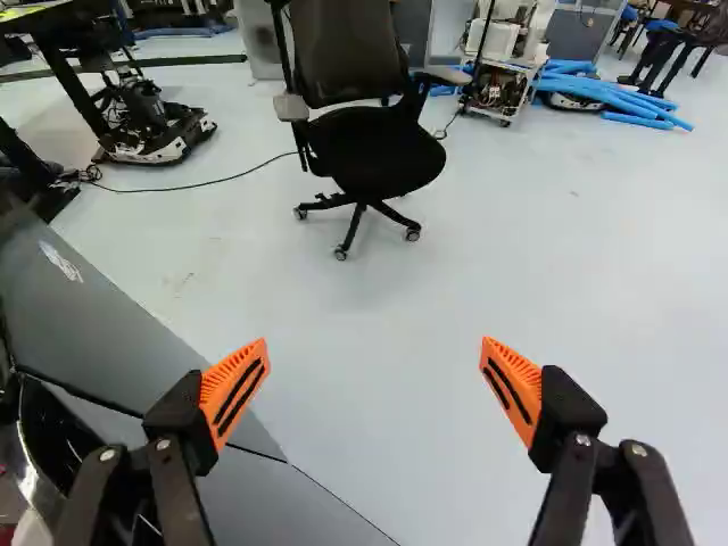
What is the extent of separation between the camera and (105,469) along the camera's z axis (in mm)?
92

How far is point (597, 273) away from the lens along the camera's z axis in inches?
50.07

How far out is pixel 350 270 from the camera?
125.8 centimetres

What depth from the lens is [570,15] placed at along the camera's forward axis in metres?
2.402

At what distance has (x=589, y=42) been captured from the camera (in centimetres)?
255.0

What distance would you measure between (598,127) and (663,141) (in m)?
0.507

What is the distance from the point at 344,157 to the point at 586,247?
4.216 feet

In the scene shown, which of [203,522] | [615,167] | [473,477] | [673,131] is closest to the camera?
[203,522]

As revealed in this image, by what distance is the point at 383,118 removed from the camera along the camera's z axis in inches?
45.92

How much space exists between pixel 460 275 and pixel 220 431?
1220 millimetres

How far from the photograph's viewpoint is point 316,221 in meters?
1.457

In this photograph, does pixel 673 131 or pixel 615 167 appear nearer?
pixel 615 167

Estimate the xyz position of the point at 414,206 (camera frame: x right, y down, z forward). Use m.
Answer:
(0.228, -0.452, 1.552)

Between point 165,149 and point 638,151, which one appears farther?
point 638,151

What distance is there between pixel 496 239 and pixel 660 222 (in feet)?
3.332

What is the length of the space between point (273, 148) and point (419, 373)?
1.830m

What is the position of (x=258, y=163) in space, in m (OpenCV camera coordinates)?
(-0.773, -0.815, 1.798)

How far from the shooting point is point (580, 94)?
2.272 meters

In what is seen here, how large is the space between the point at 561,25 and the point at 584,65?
429 mm

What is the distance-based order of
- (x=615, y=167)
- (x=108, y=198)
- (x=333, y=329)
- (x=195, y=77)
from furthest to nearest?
(x=195, y=77), (x=615, y=167), (x=108, y=198), (x=333, y=329)

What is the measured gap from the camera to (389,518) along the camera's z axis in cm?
72.8

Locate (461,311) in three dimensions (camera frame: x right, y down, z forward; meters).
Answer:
(0.361, 0.107, 1.133)

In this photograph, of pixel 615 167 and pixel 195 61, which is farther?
pixel 195 61
